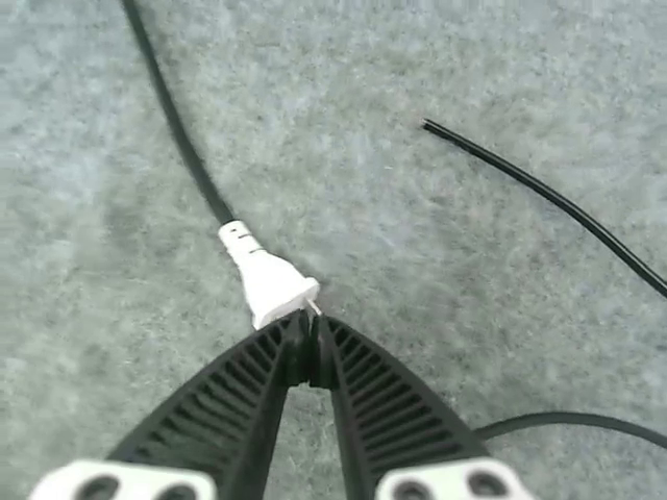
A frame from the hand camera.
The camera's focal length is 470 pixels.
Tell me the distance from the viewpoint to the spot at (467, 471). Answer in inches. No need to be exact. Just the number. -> 3
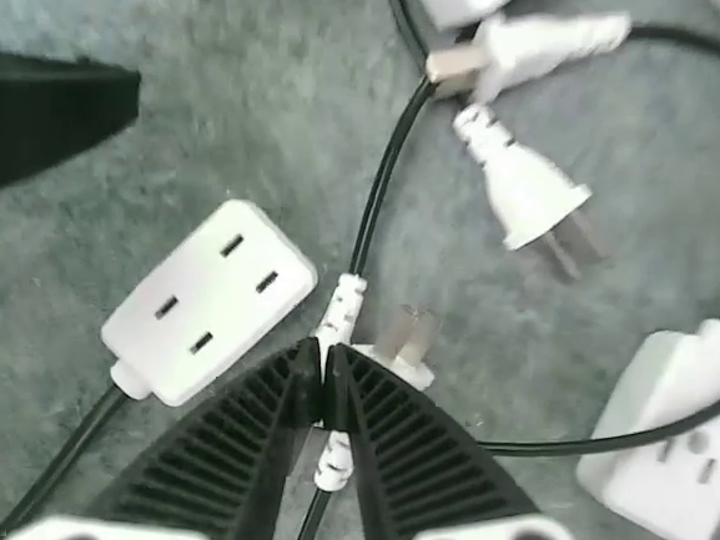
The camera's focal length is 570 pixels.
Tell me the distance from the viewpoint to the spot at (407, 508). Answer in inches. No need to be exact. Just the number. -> 3
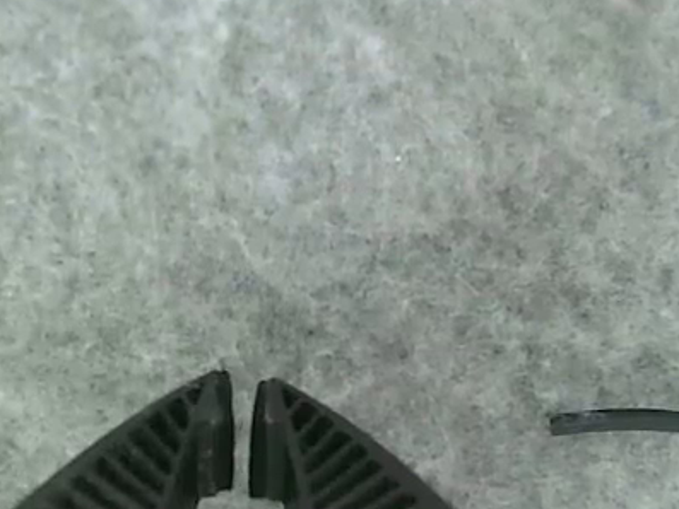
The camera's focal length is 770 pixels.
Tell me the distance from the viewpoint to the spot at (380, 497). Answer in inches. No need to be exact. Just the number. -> 4
